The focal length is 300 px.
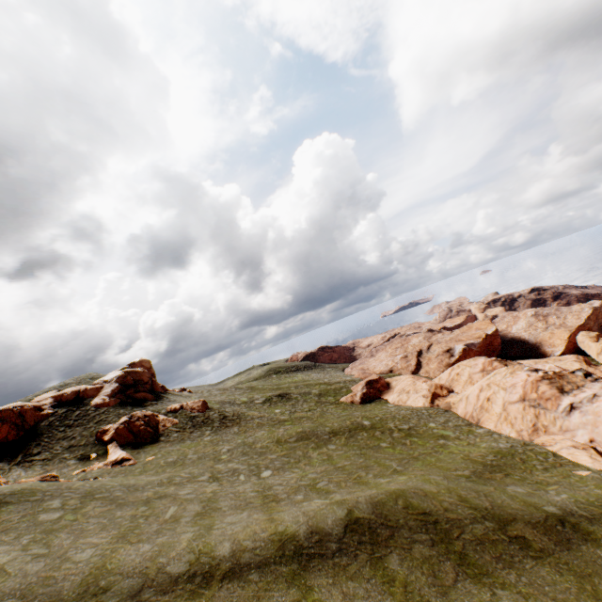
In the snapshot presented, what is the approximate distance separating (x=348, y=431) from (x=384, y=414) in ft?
23.7

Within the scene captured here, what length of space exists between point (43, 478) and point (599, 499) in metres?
35.0

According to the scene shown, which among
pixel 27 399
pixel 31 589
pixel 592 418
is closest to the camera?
pixel 31 589

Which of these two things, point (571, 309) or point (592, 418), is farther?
point (571, 309)

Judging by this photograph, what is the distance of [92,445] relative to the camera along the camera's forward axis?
32656mm

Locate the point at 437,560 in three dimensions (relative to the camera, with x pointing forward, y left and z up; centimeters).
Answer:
(1168, -531, -1006)

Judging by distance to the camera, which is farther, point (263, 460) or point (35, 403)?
point (35, 403)

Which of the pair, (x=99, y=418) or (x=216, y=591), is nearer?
(x=216, y=591)

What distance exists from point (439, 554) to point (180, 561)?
32.9ft

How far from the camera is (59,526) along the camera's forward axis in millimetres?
13938

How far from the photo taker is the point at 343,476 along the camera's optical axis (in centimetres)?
2145

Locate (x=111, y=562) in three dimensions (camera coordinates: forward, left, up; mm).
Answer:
(10969, 6907, -9546)

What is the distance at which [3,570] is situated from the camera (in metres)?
10.4

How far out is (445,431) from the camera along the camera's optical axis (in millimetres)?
31297

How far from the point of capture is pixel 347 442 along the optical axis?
1192 inches

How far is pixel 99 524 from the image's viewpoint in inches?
559

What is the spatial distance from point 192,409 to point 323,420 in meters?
17.5

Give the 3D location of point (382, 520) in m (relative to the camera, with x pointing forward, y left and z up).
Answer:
(13.52, -3.65, -9.86)

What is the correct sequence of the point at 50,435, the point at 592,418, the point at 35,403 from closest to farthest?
the point at 592,418, the point at 50,435, the point at 35,403

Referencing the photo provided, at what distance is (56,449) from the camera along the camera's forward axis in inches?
1260

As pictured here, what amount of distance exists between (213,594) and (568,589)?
40.4 ft

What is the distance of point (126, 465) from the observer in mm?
28641

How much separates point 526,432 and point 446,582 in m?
23.2
